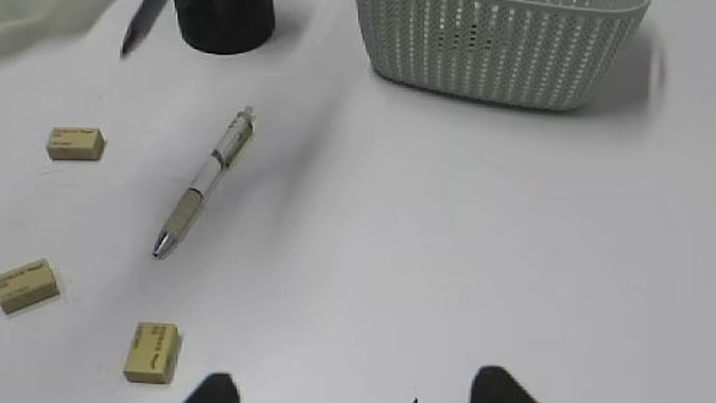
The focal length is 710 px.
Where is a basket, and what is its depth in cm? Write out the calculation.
Location: (517, 32)
Edge pixels: (363, 34), (631, 34)
Apparent size = 631 − 363 = 268 px
Physical size ≈ 17.5 cm
Depth = focal length × physical size / apparent size = 710 × 17.5 / 268 = 46.4 cm
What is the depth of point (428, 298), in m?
0.400
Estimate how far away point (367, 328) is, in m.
0.388
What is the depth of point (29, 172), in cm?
45.6
